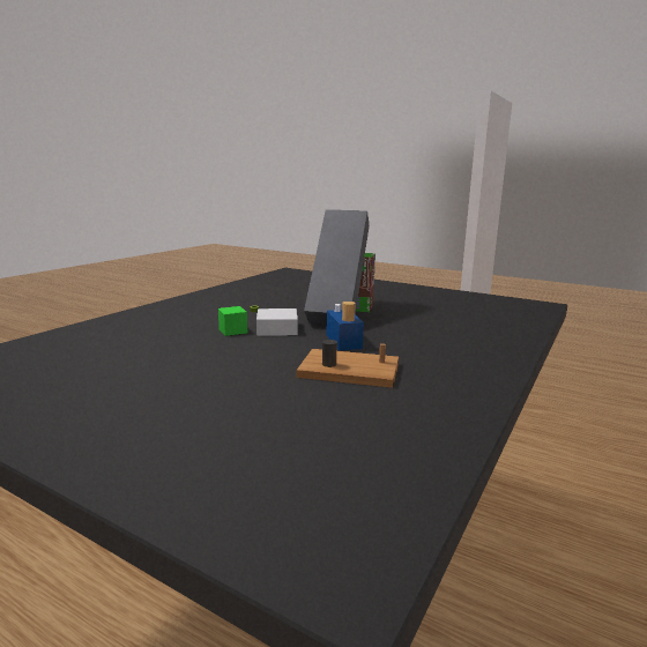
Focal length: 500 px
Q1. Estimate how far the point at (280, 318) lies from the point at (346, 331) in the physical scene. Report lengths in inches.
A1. 4.9 in

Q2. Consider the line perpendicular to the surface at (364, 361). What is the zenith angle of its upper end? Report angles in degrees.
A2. 0°

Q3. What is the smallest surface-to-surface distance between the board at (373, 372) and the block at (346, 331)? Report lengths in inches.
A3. 1.2 in

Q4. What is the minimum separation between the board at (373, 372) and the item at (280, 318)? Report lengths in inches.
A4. 3.8 in

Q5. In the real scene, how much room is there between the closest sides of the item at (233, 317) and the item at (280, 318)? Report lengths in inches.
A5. 0.6 in

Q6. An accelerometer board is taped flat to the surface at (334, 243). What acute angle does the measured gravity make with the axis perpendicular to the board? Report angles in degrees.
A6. 47°

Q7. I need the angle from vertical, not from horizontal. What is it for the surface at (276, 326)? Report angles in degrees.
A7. 0°

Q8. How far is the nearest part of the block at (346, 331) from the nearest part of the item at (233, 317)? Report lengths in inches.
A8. 5.1 in

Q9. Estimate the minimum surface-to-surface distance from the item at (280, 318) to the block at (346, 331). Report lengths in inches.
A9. 1.9 in

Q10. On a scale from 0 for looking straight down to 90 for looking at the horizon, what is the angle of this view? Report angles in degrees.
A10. 73°

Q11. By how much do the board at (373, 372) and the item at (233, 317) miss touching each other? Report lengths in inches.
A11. 5.8 in

